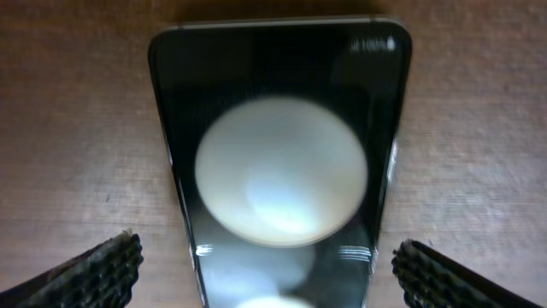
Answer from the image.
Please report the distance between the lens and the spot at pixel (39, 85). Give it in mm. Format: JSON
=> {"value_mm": 91}
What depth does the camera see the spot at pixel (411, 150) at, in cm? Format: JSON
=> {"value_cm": 9}
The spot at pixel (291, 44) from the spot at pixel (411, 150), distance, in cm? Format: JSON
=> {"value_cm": 5}
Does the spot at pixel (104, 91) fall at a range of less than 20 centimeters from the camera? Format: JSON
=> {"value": true}
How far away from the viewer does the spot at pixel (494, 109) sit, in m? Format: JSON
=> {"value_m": 0.09}
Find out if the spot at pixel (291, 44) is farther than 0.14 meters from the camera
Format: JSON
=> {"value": false}
